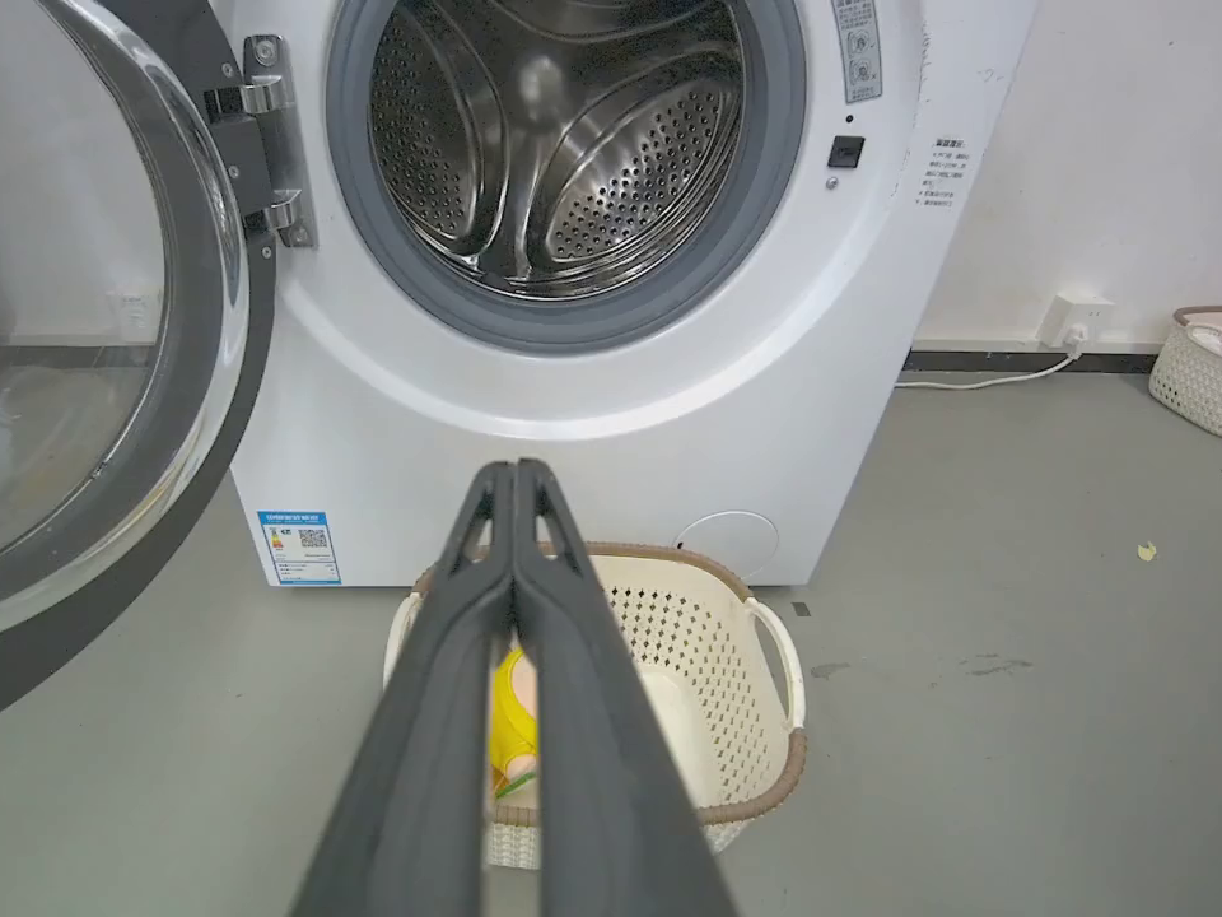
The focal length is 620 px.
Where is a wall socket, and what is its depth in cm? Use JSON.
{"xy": [1076, 310], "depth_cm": 105.9}
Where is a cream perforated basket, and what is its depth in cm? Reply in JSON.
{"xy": [685, 606], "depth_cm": 58.9}
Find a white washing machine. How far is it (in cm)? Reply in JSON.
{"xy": [714, 125], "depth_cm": 48.3}
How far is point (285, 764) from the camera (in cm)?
56.1
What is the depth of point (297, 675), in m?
0.636
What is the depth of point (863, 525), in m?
0.831
